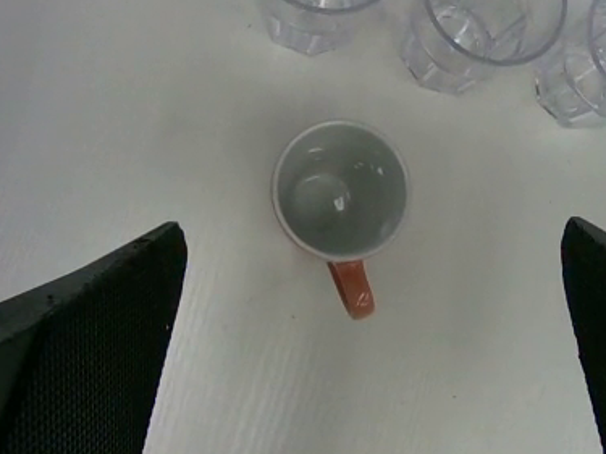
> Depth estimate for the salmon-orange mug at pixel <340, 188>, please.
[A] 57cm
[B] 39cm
[B]
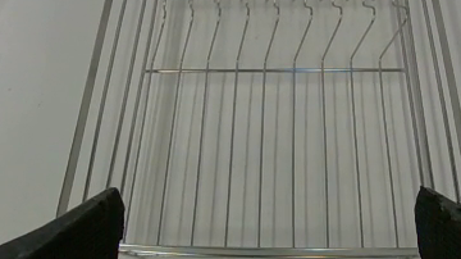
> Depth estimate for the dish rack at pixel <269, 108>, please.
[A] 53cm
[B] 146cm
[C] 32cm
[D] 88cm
[A]
